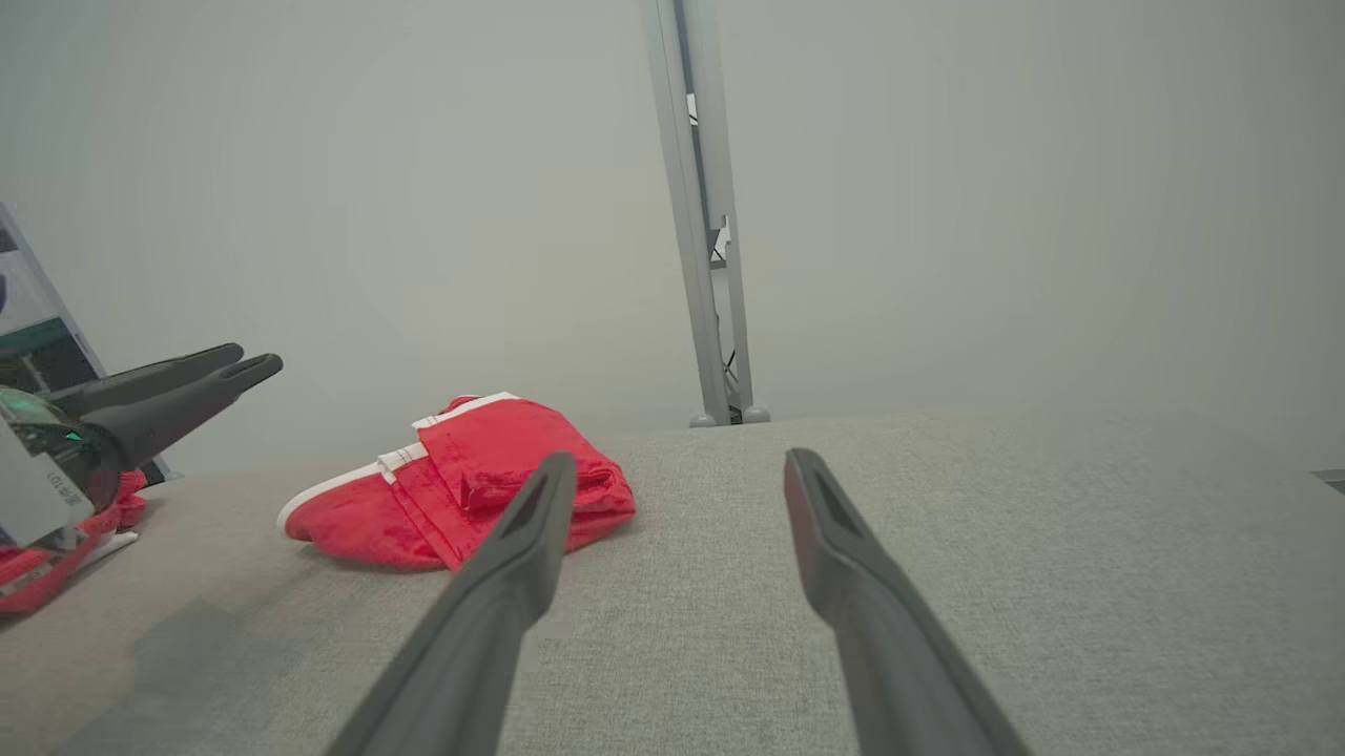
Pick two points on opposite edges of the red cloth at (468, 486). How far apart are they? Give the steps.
True size ≈ 21.1 cm
Edges: (284, 520), (611, 461)
Size in the image = sqrt((611 - 284)^2 + (520 - 461)^2) = 332 px
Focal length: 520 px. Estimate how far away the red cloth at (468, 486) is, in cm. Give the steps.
Distance = focal length * true size / size in the image = 520 * 21.1 / 332 = 33.0 cm
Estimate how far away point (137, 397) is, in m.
0.244
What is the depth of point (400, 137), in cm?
62.1
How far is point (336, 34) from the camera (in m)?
0.581
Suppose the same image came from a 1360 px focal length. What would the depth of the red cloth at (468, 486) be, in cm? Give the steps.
Distance = focal length * true size / size in the image = 1360 * 21.1 / 332 = 86.4 cm
